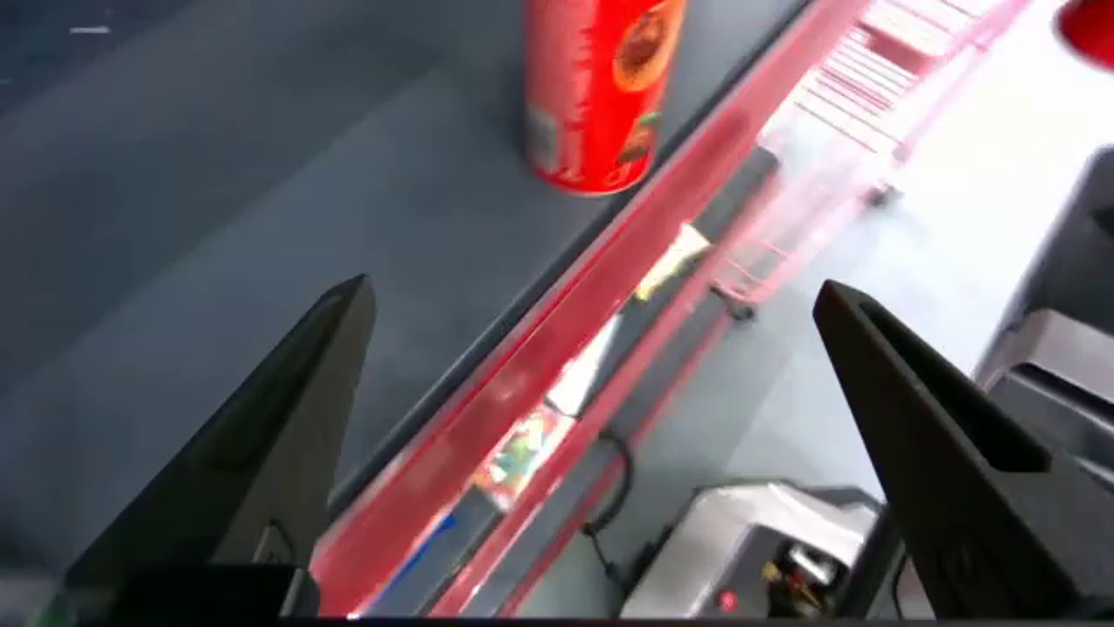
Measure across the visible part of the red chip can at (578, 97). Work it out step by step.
True size ≈ 6.2 cm
Endpoints: (526, 97), (662, 97)
Apparent size = 662 - 526 = 136 px
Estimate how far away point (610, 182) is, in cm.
28.3
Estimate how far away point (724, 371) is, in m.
1.23
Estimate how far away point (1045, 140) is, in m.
1.63
